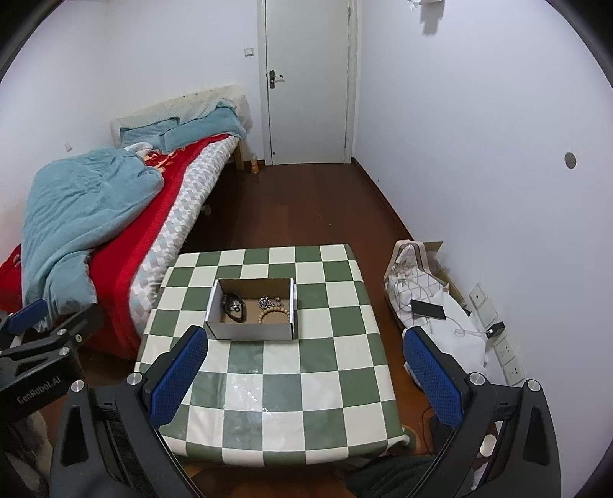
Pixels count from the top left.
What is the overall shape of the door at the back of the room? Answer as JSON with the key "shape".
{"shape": "rectangular"}
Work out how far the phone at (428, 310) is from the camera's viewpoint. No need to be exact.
Approx. 32 in.
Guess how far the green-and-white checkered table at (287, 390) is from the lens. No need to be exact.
Approx. 16 in.
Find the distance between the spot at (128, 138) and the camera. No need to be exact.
Approx. 67 in.
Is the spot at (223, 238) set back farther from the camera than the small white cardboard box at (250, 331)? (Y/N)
Y.
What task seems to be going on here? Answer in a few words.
Probably handling jewelry-like items in a box
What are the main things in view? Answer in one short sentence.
A bed with blue and red bedding, a door, a table with a checkered cover, an open box of small items, and a white bag by the wall.
